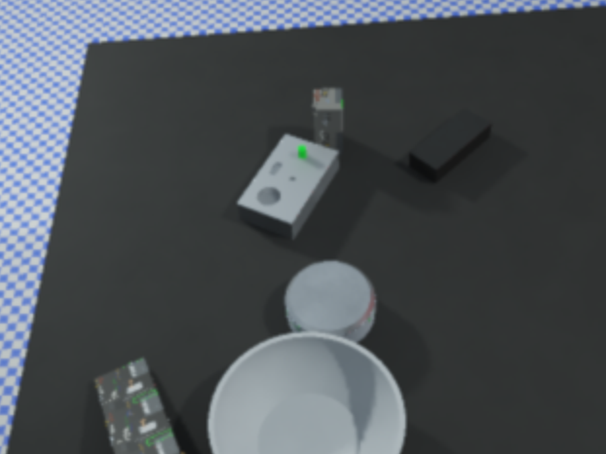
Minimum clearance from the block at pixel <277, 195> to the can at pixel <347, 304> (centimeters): 5.9
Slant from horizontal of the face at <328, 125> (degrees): 90
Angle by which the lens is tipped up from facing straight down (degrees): 38
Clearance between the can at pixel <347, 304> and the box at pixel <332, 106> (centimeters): 16.7
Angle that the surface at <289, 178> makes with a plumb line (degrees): 89
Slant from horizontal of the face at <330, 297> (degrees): 0
